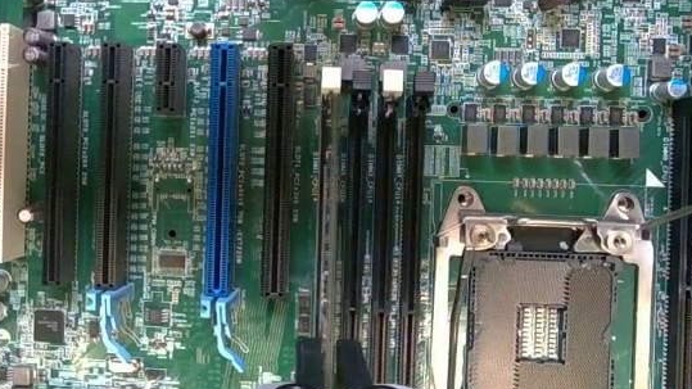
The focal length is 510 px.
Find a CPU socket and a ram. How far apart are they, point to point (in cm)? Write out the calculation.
CPU socket: at (534, 326), depth: about 18.1 cm
Ram: at (329, 222), depth: about 18.5 cm
Offset in the image plane: about 8.3 cm
Depth offset = 18.5 - 18.1 = 0.4 cm
Distance = sqrt(offset in the image plane^2 + depth offset^2) = sqrt(8.3^2 + 0.4^2) = 8.3 cm
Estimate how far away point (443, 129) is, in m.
0.18
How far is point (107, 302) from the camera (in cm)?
17.7
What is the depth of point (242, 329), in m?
0.19
